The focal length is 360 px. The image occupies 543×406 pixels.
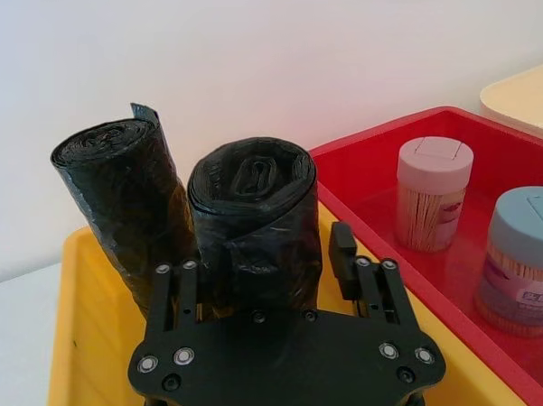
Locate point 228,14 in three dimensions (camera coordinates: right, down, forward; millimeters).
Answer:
(-40, -172, 323)

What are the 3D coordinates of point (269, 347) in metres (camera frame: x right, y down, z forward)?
(-0.001, 0.046, 0.112)

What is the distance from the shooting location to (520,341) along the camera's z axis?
253mm

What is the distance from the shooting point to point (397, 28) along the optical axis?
0.390 meters

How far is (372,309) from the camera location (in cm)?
14.0

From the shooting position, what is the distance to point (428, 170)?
0.916ft

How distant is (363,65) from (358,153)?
104mm

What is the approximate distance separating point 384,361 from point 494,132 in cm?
33.2

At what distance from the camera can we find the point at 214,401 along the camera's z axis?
95 mm

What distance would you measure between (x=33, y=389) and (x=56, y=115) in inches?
8.88

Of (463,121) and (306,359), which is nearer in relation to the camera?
(306,359)

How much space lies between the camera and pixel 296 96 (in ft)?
1.278

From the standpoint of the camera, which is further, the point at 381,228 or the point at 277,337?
the point at 381,228

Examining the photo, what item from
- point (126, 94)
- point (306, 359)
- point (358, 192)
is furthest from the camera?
point (358, 192)

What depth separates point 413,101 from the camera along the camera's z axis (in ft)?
1.492

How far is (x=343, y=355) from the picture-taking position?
108 millimetres

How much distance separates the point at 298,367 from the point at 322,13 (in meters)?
0.344

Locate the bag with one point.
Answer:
(252, 212)
